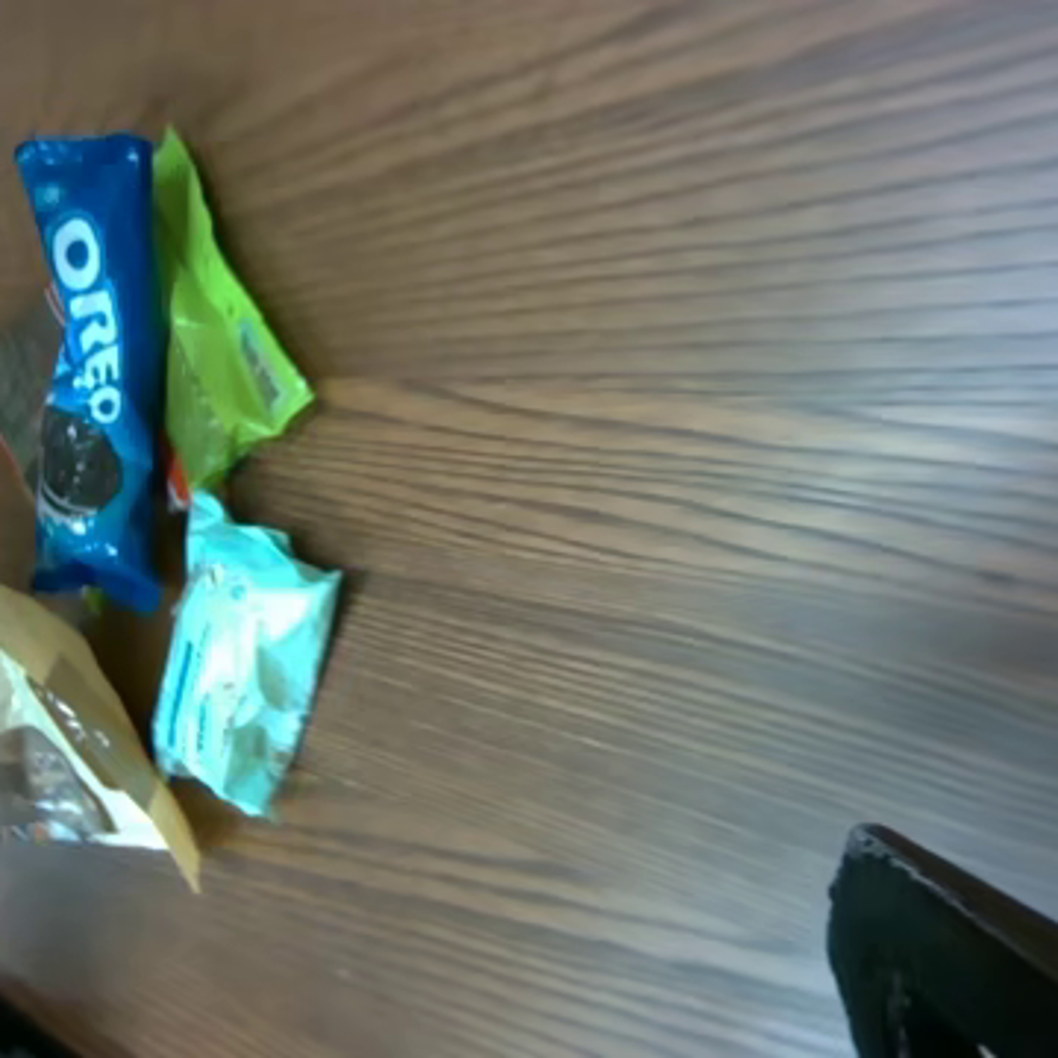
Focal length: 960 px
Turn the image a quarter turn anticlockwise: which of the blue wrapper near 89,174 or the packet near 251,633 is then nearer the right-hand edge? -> the packet
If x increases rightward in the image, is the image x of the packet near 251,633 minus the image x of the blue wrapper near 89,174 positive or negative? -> positive
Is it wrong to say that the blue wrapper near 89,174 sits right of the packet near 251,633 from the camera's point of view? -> yes
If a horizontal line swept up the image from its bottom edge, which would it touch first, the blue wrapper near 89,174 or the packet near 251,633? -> the packet
